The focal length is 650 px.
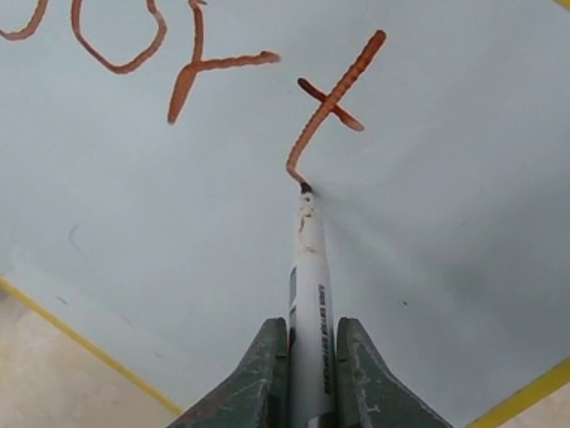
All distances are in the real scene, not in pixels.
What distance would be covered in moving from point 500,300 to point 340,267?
0.051 m

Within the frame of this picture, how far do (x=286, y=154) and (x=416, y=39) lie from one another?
2.16 inches

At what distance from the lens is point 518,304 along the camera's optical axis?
0.562ft

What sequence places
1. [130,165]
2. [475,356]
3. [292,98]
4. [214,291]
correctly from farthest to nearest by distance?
[214,291] > [130,165] > [475,356] > [292,98]

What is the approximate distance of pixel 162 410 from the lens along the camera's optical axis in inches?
14.20

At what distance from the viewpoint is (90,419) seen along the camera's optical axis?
365 mm

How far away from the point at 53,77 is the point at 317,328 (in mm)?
138

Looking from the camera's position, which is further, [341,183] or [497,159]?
[341,183]

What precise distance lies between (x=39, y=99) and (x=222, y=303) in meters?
0.097

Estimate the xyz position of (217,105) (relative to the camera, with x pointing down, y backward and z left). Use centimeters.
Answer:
(-3.1, -18.8, 1.9)

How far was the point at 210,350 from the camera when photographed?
0.278 metres

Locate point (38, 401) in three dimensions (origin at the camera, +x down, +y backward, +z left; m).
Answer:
(0.106, -0.368, 0.138)

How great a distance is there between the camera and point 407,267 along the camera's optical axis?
185 mm

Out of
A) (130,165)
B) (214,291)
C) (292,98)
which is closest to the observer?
(292,98)

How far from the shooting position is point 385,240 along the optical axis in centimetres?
18.4

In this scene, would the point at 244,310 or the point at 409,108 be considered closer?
the point at 409,108

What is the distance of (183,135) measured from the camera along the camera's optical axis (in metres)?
0.203

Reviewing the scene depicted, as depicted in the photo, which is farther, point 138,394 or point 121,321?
point 138,394

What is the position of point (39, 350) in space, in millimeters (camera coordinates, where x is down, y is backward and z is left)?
(77, -369, 136)

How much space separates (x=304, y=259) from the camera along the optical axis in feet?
0.513

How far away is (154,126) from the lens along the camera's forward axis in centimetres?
20.8

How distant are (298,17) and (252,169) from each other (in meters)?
0.053
